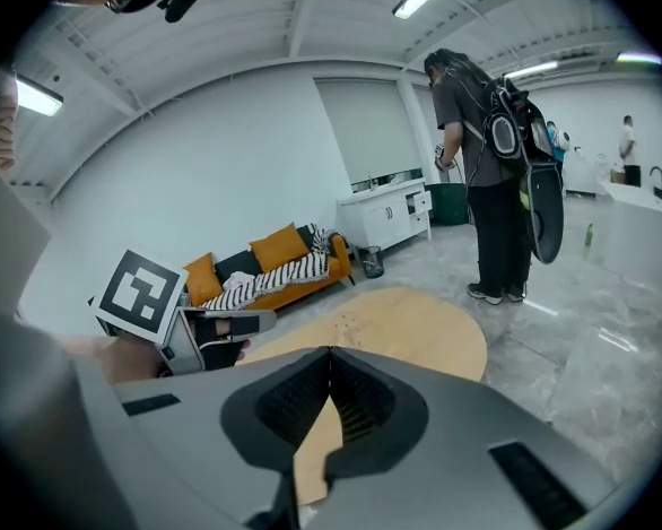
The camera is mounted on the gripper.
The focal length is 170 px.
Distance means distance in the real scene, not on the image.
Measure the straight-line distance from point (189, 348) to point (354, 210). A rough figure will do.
about 1.8 metres

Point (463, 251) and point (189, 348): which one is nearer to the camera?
point (189, 348)

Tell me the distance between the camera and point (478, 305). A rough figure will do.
about 0.9 metres

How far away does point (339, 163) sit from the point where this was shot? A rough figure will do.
about 1.9 metres

